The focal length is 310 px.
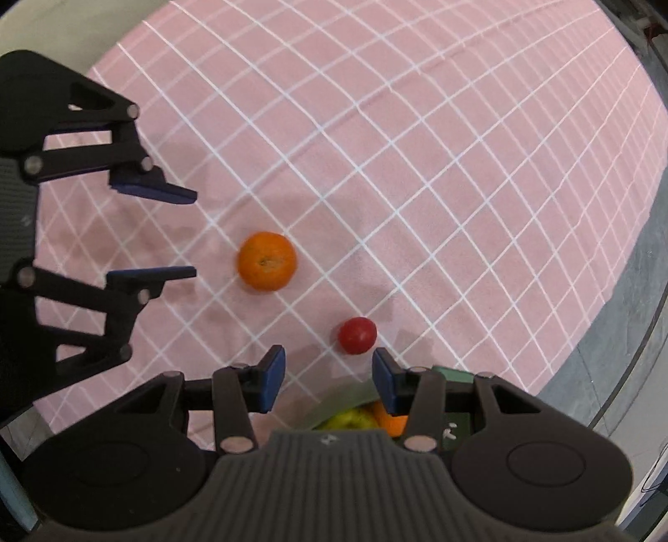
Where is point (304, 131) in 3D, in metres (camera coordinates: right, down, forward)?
(-0.020, -0.122, 0.237)

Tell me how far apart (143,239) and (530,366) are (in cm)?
39.1

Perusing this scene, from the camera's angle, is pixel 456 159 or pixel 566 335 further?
pixel 566 335

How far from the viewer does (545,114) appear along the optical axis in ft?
0.82

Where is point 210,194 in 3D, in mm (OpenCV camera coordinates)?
(-97, -69, 235)

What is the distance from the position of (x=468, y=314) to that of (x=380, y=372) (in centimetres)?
17.4

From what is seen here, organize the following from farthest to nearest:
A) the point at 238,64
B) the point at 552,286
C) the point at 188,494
the point at 552,286, the point at 238,64, the point at 188,494

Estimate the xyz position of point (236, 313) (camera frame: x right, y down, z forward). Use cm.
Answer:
(-7.5, 2.7, 24.5)

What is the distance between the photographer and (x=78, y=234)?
8.95 inches

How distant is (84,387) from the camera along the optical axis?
238 millimetres

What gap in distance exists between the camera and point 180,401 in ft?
0.24

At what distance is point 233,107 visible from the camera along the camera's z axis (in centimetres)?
23.0

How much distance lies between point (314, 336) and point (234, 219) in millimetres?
114

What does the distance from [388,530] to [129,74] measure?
1.228 ft

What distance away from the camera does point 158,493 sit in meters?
0.04

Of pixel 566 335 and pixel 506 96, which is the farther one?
pixel 566 335

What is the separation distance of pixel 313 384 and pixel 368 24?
344 millimetres

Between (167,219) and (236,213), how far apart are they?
0.202 feet

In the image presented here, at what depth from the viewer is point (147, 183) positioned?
0.379 ft

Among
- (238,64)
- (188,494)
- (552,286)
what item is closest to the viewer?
(188,494)

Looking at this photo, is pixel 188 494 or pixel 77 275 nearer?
pixel 188 494

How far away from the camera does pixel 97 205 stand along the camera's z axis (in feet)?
0.74

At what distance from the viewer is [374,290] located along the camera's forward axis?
0.25m
